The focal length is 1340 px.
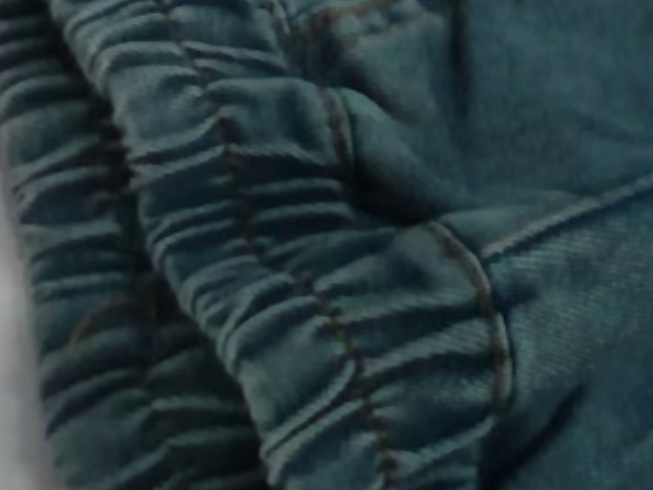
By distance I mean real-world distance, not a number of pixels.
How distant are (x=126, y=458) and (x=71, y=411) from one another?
1.2 centimetres

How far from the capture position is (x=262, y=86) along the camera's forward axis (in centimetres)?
23.9

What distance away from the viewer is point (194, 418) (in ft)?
0.708

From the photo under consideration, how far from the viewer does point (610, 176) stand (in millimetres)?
262

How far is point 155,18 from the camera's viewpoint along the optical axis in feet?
0.781

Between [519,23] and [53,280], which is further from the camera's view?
[519,23]

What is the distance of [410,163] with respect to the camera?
0.245 metres

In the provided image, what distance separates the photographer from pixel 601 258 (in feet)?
0.799

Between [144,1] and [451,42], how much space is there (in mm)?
64

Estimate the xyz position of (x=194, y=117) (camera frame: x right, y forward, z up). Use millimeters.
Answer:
(-22, 229, 22)

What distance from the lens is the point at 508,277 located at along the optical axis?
0.751 feet

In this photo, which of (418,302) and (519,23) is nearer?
(418,302)

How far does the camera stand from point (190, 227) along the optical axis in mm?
225

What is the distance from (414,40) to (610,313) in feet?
0.218

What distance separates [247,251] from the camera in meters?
0.226

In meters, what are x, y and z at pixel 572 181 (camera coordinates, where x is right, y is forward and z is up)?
(0.047, 0.260, 0.012)

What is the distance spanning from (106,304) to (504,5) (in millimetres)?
108

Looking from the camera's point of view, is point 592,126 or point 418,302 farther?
point 592,126

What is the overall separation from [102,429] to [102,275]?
0.090 ft

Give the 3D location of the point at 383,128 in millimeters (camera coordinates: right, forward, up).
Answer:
(10, 248, 21)

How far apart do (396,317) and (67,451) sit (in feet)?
0.189
